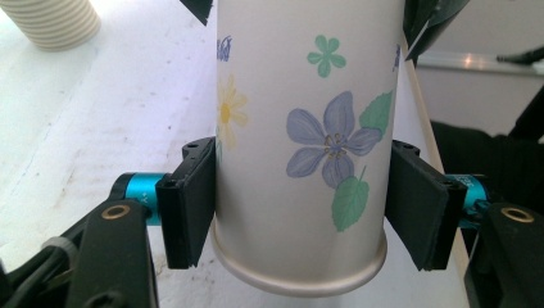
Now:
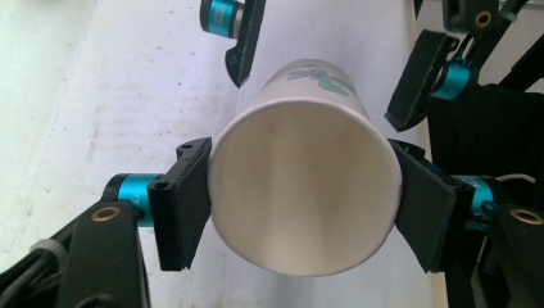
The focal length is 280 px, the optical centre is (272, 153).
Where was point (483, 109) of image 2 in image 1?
[498, 158]
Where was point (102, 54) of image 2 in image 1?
[93, 100]
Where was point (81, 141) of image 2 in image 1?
[52, 188]
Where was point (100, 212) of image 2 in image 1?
on the gripper
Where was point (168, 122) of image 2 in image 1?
[152, 167]
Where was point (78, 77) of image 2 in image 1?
[64, 122]
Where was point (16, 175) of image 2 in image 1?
out of view
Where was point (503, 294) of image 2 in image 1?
on the gripper
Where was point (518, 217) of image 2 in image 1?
on the gripper
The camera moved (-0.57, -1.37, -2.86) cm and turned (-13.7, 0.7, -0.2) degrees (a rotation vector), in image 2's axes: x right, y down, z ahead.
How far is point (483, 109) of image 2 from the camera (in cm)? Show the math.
Same point in image 1: (498, 158)
Lens distortion: small
Without the rotation = (498, 158) rotated by (13.7, -0.7, 0.2) degrees = (498, 91)
Shift in y = 91 − 109 = -18 px
Pixels from centre = 91 − 153 = -62 px
Depth = (focal length × move down − pixels from centre × move ahead) / shift = (280 × (-1.37) − (-62) × (-2.86)) / (-18) = (-383.6 − 177.32) / (-18) = -560.92 / (-18) = 31.2 cm
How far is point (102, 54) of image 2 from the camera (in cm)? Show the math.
Same point in image 1: (93, 100)
Lens distortion: small
Without the rotation = (93, 100) rotated by (13.7, -0.7, 0.2) degrees = (74, 24)
Shift in y = 24 − 54 = -30 px
Pixels from centre = 24 − 153 = -129 px
Depth = (focal length × move down − pixels from centre × move ahead) / shift = (280 × (-1.37) − (-129) × (-2.86)) / (-30) = (-383.6 − 368.94) / (-30) = -752.54 / (-30) = 25.1 cm
